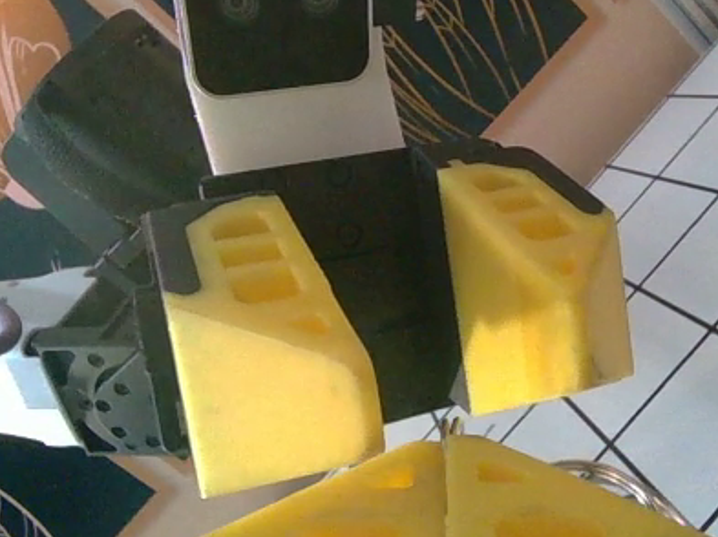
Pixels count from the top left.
what depth is the spot at (538, 92) at
(in cm) A rough figure will do. Number only. 76
Say which is nearer to the lens: the spot at (713, 289) or the spot at (2, 488). spot at (713, 289)
For this image, determine the depth of the spot at (390, 382). (in cm) A rough figure will do. Number only. 18
How far is the spot at (35, 293) from me, looking through this camera? (in cm) A rough figure will do. Number only. 32
